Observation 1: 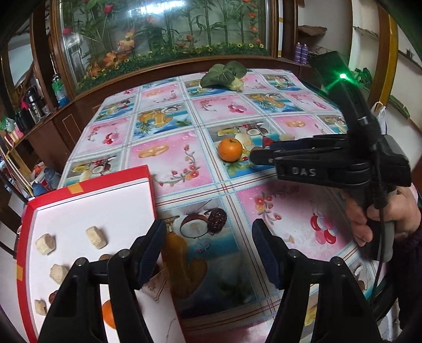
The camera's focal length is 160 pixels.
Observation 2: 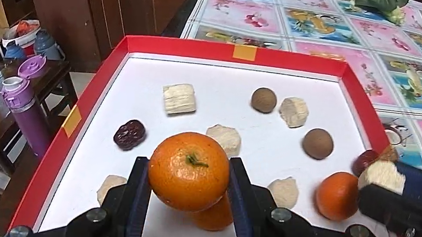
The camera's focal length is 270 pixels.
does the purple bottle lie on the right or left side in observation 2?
left
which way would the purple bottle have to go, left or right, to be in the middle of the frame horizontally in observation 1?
left
